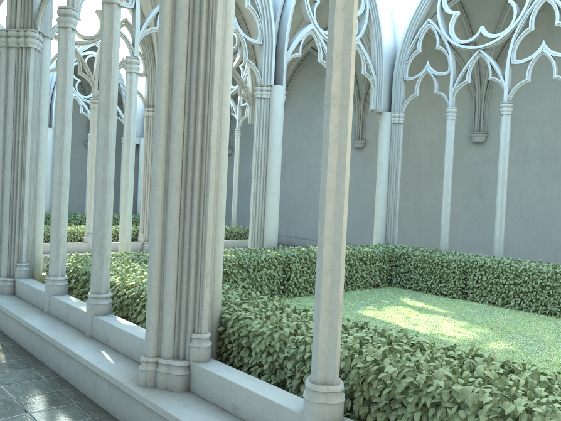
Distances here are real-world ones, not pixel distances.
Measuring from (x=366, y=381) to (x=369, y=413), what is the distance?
194 mm

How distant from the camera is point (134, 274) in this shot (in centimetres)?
651

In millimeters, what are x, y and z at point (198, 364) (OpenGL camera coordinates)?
(-627, -1183, -4275)

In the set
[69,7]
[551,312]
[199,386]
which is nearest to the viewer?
[199,386]

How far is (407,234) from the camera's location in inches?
715

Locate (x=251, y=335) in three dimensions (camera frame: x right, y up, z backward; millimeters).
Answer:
(-225, -992, -4404)

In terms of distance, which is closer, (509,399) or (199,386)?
(509,399)

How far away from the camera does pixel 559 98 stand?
14.6 metres

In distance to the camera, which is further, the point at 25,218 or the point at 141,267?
the point at 25,218

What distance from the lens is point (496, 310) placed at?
992cm

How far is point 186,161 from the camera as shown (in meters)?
4.38

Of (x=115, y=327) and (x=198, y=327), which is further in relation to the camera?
(x=115, y=327)

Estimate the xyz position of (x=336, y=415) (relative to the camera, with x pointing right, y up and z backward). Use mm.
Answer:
(326, -1201, -3269)

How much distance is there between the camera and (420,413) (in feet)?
10.5

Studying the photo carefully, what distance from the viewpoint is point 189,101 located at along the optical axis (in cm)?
438

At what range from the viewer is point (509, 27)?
37.0ft

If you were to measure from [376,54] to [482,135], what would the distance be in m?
5.03

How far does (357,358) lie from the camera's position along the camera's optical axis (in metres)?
3.59

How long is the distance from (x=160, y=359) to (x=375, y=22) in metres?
10.5

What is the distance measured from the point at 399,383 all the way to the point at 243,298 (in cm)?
239

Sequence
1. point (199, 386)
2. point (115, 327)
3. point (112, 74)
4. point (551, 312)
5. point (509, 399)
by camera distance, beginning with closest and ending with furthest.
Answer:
1. point (509, 399)
2. point (199, 386)
3. point (115, 327)
4. point (112, 74)
5. point (551, 312)

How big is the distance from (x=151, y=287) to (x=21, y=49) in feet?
16.9

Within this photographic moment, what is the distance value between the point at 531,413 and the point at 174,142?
3.05 metres
